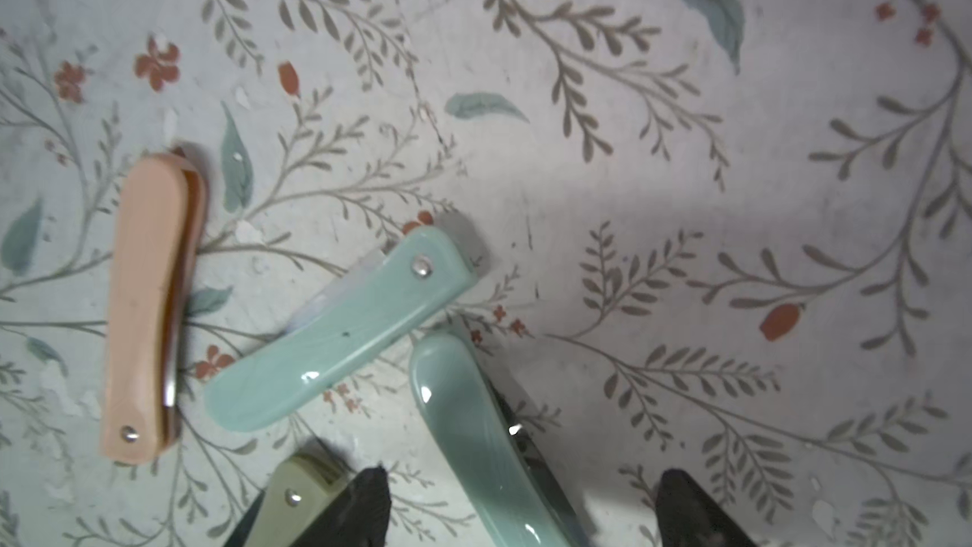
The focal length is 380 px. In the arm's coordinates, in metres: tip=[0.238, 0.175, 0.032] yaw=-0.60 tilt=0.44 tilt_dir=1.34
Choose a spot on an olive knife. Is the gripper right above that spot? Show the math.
Olive knife: pixel (285, 509)
Going straight down, the gripper lands at: (537, 449)
Error right in the image: about -0.081 m
Error up in the image: about -0.021 m
Image right, in the arm's axes = (cos(yaw), sin(yaw)) = (cos(-0.60), sin(-0.60)) = (0.825, -0.565)
Image up, in the arm's axes = (-sin(yaw), cos(yaw)) = (0.565, 0.825)
Move = error right * image right + error up * image up = -0.081 * (0.825, -0.565) + (-0.021) * (0.565, 0.825) = (-0.079, 0.028) m
Target = tip + move = (0.238, 0.175) + (-0.079, 0.028) = (0.159, 0.203) m
Length of the move = sqrt((-0.079)^2 + 0.028^2) = 0.084 m
Lined up (within 0.02 m)? 0.084 >= 0.02, so no
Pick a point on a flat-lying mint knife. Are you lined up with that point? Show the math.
Flat-lying mint knife: pixel (497, 461)
Going straight down, the gripper lands at: (537, 449)
Error right in the image: about -0.010 m
Error up in the image: about 0.000 m
Image right, in the arm's axes = (cos(yaw), sin(yaw)) = (cos(-0.60), sin(-0.60)) = (0.825, -0.565)
Image up, in the arm's axes = (-sin(yaw), cos(yaw)) = (0.565, 0.825)
Move = error right * image right + error up * image up = -0.010 * (0.825, -0.565) + 0.000 * (0.565, 0.825) = (-0.008, 0.006) m
Target = tip + move = (0.238, 0.175) + (-0.008, 0.006) = (0.230, 0.181) m
Length of the move = sqrt((-0.008)^2 + 0.006^2) = 0.010 m
Lined up (within 0.02 m)? 0.010 < 0.02, so yes
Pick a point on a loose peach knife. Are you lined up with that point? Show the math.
Loose peach knife: pixel (145, 308)
Going straight down, the gripper lands at: (537, 449)
Error right in the image: about -0.127 m
Error up in the image: about 0.039 m
Image right, in the arm's axes = (cos(yaw), sin(yaw)) = (cos(-0.60), sin(-0.60)) = (0.825, -0.565)
Image up, in the arm's axes = (-sin(yaw), cos(yaw)) = (0.565, 0.825)
Move = error right * image right + error up * image up = -0.127 * (0.825, -0.565) + 0.039 * (0.565, 0.825) = (-0.083, 0.104) m
Target = tip + move = (0.238, 0.175) + (-0.083, 0.104) = (0.155, 0.279) m
Length of the move = sqrt((-0.083)^2 + 0.104^2) = 0.133 m
Lined up (within 0.02 m)? 0.133 >= 0.02, so no
